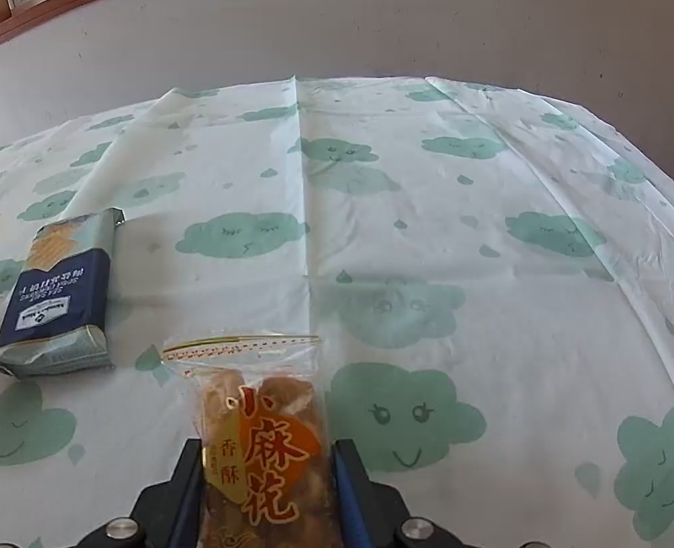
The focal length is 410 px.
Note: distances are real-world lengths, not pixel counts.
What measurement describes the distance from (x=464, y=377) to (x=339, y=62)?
43.51 inches

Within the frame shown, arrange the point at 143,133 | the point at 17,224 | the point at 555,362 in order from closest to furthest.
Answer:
the point at 555,362 < the point at 17,224 < the point at 143,133

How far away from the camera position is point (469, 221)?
231 mm

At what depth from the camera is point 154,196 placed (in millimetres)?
262

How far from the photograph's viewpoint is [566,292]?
7.40 inches

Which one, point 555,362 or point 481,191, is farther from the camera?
point 481,191

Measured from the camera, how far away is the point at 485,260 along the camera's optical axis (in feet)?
0.669

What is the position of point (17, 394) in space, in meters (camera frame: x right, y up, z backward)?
(-0.142, -0.049, -0.137)

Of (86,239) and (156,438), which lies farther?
(86,239)

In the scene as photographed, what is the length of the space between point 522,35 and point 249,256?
1.223 metres

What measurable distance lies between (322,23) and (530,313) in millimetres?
1075

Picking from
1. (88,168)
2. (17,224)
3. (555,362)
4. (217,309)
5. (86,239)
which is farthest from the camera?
(88,168)

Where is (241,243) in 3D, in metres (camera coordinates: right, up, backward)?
(-0.050, 0.017, -0.214)

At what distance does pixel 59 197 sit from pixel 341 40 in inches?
38.14

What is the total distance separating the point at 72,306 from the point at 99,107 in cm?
120.9

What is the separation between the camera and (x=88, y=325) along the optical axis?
0.493ft

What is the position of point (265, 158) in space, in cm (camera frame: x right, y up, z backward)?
(-5.0, 8.8, -29.8)

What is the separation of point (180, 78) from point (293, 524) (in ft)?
4.017

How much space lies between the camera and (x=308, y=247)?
0.686 feet

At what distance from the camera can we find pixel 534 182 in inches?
10.95

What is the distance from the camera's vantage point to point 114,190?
10.84 inches

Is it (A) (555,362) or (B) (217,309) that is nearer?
(A) (555,362)

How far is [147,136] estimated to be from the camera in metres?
0.343
